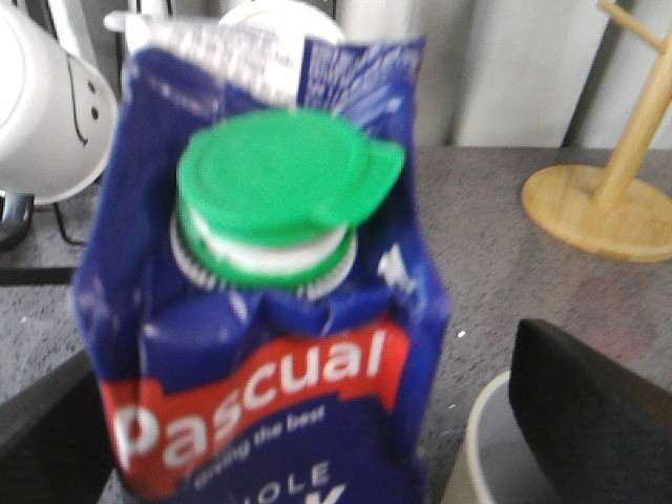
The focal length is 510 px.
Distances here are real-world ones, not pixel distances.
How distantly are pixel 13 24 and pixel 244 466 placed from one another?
0.766ft

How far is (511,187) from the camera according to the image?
1.496ft

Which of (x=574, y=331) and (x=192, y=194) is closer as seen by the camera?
(x=192, y=194)

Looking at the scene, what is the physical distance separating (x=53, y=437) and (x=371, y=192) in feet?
0.183

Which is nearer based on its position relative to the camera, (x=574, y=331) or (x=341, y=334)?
(x=341, y=334)

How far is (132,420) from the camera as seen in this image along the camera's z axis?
74 millimetres

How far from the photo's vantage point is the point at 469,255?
37.7 centimetres

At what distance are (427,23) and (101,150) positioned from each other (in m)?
0.297

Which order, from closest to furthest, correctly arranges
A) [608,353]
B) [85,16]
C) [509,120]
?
1. [608,353]
2. [85,16]
3. [509,120]

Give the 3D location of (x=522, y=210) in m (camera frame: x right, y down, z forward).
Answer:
(0.154, -0.015, 0.428)

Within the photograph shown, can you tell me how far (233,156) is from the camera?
0.259 feet

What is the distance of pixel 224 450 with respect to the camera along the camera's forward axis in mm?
81

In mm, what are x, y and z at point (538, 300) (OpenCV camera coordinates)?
(133, 47, 341)

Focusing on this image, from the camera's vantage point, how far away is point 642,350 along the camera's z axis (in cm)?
31.1

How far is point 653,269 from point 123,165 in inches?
15.46

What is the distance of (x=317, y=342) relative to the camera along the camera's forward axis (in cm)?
7.8

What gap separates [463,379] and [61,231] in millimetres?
274

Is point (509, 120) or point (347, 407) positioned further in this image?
point (509, 120)

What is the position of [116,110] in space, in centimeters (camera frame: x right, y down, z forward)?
(-12.9, -6.9, 30.3)

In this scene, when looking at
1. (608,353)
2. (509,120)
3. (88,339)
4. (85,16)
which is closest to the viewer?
(88,339)

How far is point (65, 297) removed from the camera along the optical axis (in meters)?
0.318

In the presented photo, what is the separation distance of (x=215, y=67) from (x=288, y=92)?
0.046 feet

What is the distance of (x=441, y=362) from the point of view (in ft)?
0.973
